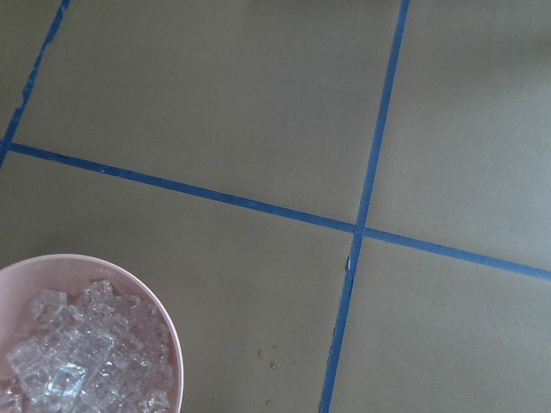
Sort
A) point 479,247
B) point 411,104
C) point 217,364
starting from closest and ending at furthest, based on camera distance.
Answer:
point 217,364, point 479,247, point 411,104

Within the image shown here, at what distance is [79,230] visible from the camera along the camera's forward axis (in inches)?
16.69

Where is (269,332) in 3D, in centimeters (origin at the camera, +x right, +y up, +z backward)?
(-0.8, -13.1, -41.0)

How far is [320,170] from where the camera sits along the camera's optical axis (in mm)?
448

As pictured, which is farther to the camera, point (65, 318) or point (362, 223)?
point (362, 223)

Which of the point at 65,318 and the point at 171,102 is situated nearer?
the point at 65,318

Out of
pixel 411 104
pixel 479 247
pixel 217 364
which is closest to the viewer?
pixel 217 364

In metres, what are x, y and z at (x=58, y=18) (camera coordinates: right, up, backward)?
(-0.260, 0.224, -0.474)

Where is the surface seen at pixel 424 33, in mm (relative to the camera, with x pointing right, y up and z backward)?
(182, 211, -490)

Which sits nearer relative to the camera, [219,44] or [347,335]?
[347,335]

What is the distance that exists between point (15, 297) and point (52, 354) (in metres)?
0.061

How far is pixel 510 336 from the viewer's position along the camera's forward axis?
1.375 feet

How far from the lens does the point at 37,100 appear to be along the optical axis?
45.2cm

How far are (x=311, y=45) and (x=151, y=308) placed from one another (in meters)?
0.347

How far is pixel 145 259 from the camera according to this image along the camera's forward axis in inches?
16.55

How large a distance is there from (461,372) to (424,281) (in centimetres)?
9.7

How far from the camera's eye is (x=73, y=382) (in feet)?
1.120

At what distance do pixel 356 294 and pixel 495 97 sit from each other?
0.290 m

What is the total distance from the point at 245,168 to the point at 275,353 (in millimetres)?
199

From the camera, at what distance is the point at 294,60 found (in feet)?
1.559

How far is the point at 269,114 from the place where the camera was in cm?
46.0

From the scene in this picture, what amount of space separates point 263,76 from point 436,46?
21.7 cm

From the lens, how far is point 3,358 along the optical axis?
0.364 m
